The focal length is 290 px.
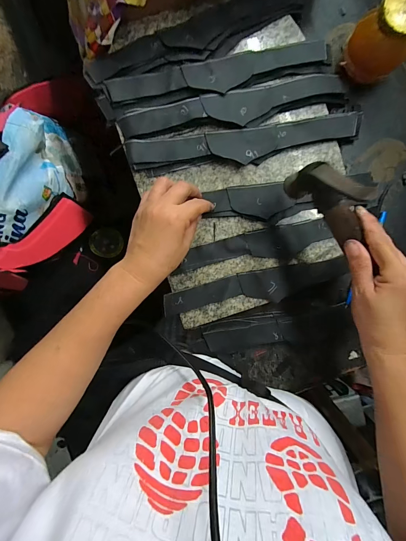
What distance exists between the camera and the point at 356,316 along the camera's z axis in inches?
11.93

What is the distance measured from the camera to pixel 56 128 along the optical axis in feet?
1.882

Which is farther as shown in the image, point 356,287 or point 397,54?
point 397,54

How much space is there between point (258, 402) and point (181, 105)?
36.5 centimetres

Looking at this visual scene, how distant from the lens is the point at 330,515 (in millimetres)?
192

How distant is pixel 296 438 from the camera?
0.257 m

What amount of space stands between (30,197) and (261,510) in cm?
52.1

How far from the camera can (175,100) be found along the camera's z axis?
370 millimetres

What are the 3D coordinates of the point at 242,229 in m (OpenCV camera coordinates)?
(0.053, -0.056, 0.388)

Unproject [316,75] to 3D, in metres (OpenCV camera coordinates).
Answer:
(0.149, -0.257, 0.381)

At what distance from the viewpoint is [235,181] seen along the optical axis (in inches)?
15.17

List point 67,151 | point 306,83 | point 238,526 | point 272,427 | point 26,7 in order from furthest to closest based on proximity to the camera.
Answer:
point 26,7
point 67,151
point 306,83
point 272,427
point 238,526

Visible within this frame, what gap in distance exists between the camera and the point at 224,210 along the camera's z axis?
383 millimetres

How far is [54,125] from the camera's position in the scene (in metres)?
0.571

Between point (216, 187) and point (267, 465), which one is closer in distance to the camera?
point (267, 465)

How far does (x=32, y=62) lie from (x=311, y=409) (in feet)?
2.867

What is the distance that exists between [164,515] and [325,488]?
11.6 centimetres

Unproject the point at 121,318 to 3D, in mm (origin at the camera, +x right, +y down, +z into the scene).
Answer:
(-90, 52, 317)

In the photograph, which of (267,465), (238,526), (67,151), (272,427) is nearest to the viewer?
(238,526)

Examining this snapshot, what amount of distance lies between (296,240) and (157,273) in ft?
0.627

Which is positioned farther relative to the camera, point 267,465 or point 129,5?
point 129,5

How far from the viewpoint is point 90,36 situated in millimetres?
360

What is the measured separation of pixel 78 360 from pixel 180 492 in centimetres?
15.5
